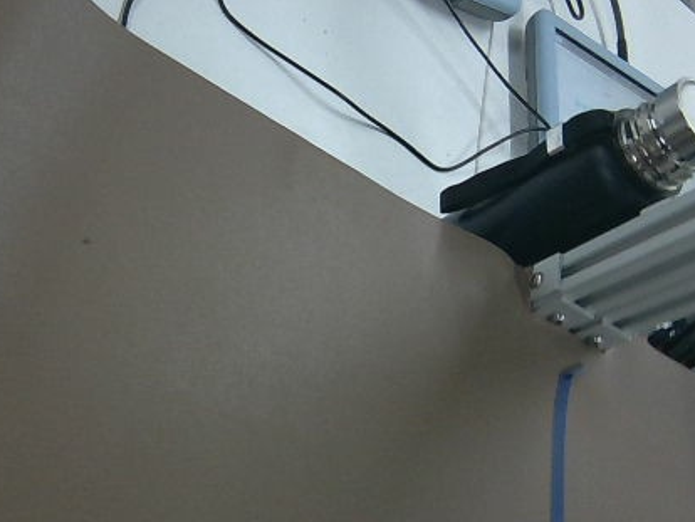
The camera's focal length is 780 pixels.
more distant of the spot at 588,472 / the spot at 282,507:
The spot at 588,472.
dist the spot at 299,279 to the spot at 282,507:
11.0 cm.
the spot at 14,0 depth value:
34.4 cm.
the spot at 197,287 observed depth:
34.2 cm.
depth to the spot at 269,433:
33.3 cm.
closer to camera (the spot at 81,445 vs the spot at 299,279):
The spot at 81,445.
